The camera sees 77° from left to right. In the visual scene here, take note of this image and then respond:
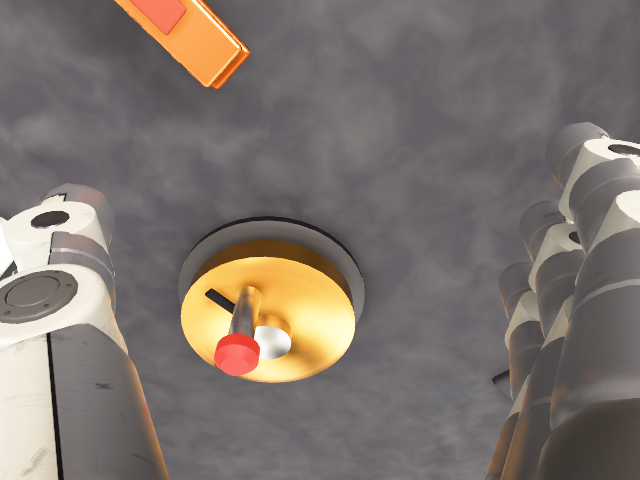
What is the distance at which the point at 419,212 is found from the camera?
1.210 feet

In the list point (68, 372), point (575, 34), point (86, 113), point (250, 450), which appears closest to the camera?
point (68, 372)

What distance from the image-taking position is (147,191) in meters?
0.35

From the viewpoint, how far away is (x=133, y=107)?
12.36 inches

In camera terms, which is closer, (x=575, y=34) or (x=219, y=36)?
(x=219, y=36)

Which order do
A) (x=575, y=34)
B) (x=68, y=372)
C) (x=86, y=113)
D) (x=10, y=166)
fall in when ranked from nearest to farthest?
(x=68, y=372) < (x=575, y=34) < (x=86, y=113) < (x=10, y=166)

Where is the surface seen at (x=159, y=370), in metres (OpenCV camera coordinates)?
(-0.193, 0.157, 0.483)

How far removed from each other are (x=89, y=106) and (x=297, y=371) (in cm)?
30.0

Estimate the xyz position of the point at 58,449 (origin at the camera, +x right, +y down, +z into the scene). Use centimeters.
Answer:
(-4.2, 3.4, 6.4)

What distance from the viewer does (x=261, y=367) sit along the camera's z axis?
1.327 ft

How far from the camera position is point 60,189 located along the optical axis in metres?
0.15

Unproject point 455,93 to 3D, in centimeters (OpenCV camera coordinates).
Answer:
(10.5, -11.3, 31.1)

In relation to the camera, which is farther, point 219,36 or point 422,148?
point 422,148

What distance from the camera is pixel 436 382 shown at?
0.50m

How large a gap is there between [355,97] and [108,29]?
183 millimetres

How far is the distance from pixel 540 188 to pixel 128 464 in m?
0.38

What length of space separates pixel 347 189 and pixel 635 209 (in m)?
0.28

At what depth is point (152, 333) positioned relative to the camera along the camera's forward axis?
449 mm

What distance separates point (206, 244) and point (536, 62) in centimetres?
30.8

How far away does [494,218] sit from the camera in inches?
14.70

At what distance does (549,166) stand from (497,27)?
19.7 centimetres

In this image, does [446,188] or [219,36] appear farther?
[446,188]

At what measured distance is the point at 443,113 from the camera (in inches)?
12.59
